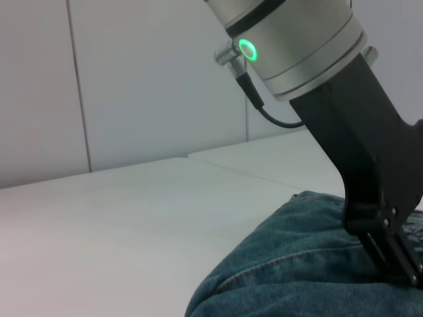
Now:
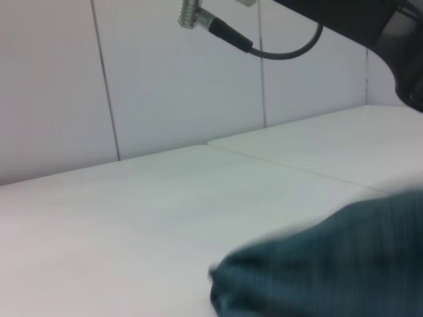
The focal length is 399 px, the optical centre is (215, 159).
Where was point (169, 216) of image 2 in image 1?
[152, 236]
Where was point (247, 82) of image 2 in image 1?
[230, 93]
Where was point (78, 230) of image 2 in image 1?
[44, 252]
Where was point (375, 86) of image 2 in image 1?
hidden
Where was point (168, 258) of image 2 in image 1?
[154, 289]
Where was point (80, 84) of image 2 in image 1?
[50, 87]
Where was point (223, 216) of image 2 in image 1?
[215, 238]
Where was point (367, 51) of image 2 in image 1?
hidden
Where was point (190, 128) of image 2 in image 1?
[169, 139]
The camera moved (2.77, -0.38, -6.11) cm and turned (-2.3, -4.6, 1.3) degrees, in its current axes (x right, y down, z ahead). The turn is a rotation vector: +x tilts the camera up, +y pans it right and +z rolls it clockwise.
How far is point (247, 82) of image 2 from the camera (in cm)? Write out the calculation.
Same point in image 1: (230, 93)
Lens distortion: small
Corrected for the turn = (230, 93) rotated by (2.3, 4.6, -1.3) degrees = (261, 75)
Shift in x = 261 − 247 = 14 px
Pixels from centre = 261 − 215 = 46 px
Depth = (focal length × move right − pixels from centre × move ahead) ÷ shift = (399 × 2.77 − 46 × (-6.11)) ÷ 14 = (1105.23 − (-281.06)) ÷ 14 = 1386.29 ÷ 14 = 99.0 cm
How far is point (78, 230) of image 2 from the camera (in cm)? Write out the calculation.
Same point in image 1: (44, 252)
Lens distortion: small
Corrected for the turn = (44, 252) rotated by (2.3, 4.6, -1.3) degrees = (84, 236)
Shift in x = 84 − 78 = 6 px, too small to triangulate
Depth ≈ 51.1 cm
